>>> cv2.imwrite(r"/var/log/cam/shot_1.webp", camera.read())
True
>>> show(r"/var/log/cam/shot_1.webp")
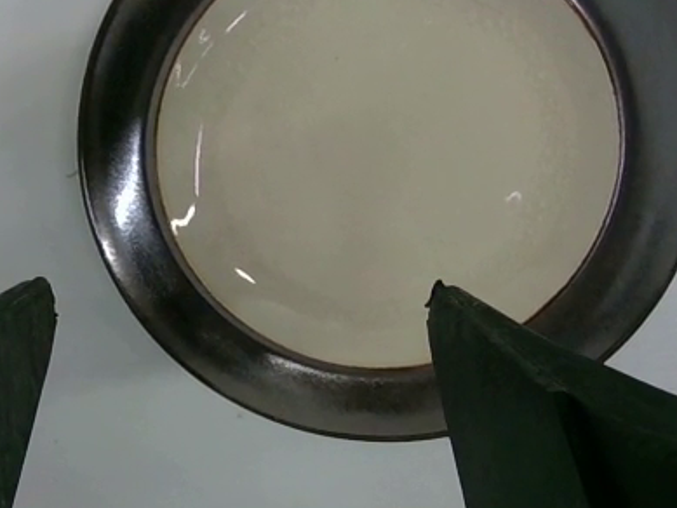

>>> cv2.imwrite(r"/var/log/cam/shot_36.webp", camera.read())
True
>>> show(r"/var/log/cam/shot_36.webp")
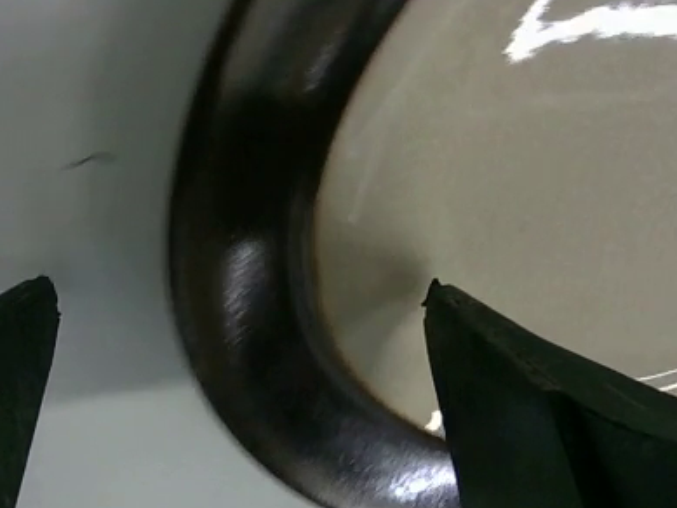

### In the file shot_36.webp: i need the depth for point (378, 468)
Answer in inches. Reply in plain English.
Somewhere near 6.7 in.

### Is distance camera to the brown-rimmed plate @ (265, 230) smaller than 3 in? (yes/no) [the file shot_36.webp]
No

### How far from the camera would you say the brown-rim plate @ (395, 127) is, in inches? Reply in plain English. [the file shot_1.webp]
The brown-rim plate @ (395, 127) sits about 10.6 in away.

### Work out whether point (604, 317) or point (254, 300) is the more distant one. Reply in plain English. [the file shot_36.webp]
Point (604, 317) is farther.

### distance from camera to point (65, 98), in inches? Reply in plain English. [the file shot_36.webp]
Looks like 4.7 in.

